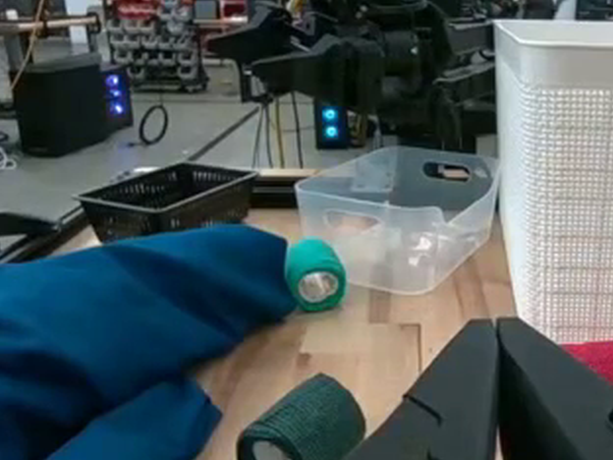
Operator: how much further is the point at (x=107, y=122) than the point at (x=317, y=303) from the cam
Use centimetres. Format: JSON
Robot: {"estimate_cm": 448.7}
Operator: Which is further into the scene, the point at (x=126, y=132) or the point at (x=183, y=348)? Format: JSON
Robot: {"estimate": "point at (x=126, y=132)"}
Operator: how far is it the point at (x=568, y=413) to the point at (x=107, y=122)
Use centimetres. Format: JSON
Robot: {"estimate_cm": 520.7}
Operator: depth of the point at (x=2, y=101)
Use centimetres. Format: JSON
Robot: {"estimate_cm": 483.9}
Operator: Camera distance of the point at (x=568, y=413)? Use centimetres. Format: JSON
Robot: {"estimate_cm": 6.6}
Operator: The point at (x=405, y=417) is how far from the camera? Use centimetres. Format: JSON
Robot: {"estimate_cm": 6.9}
